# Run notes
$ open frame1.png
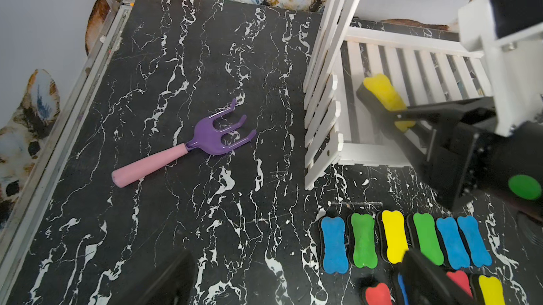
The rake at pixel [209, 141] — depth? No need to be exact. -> 36 centimeters.
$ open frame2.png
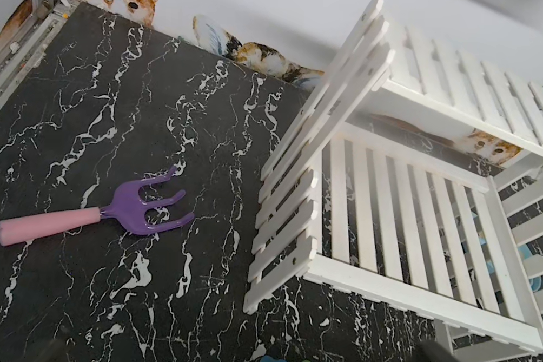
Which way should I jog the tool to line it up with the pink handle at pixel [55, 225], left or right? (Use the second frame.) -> Left.
